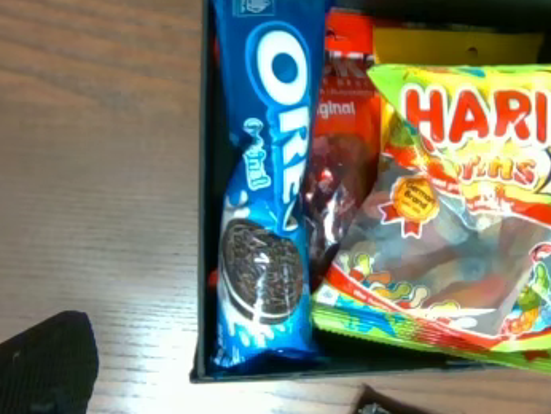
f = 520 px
### The Haribo packet @ (x=518, y=140) is the target. Which way does the Oreo packet @ (x=273, y=0) have to move in the image to reach it, right or left? Answer in JSON.
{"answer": "right"}

### Taking the Haribo packet @ (x=518, y=140) as the starting point, is the Oreo packet @ (x=273, y=0) up or down in the frame? Answer in JSON.
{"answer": "up"}

